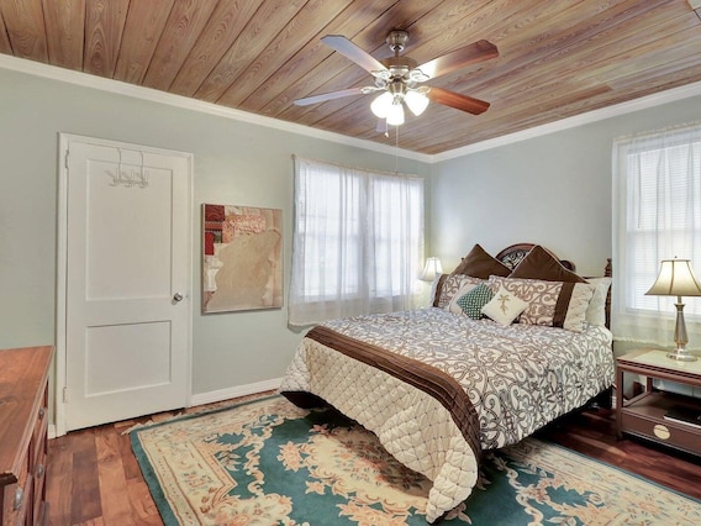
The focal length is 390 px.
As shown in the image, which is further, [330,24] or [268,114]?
[268,114]

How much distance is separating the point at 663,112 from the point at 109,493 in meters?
4.46

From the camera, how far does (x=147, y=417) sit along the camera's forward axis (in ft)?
10.1

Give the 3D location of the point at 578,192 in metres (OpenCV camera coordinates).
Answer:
(2.06, -0.64, 3.51)

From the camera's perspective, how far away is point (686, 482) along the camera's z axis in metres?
2.11

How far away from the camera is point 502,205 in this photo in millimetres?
4117

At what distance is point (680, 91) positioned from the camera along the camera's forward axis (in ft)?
9.35

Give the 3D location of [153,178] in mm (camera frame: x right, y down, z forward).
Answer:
(-1530, -658, 3090)

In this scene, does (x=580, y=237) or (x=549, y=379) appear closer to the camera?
(x=549, y=379)

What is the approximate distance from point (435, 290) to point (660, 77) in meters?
2.49

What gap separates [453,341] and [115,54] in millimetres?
2825

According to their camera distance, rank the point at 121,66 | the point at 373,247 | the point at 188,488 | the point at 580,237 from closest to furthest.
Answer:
the point at 188,488, the point at 121,66, the point at 580,237, the point at 373,247

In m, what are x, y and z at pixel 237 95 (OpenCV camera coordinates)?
(-0.90, -1.33, 3.15)

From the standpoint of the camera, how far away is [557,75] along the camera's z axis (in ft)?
8.87

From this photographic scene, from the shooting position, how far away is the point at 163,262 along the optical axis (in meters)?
3.14

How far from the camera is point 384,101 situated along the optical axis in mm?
2248

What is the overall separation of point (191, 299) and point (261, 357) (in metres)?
0.85

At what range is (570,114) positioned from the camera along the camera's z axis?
3427 millimetres

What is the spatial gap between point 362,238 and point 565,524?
2986mm

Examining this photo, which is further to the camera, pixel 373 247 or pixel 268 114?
pixel 373 247

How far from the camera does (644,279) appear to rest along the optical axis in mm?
3017

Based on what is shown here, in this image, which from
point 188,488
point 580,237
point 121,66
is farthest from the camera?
point 580,237

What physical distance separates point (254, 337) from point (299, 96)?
2.13 meters
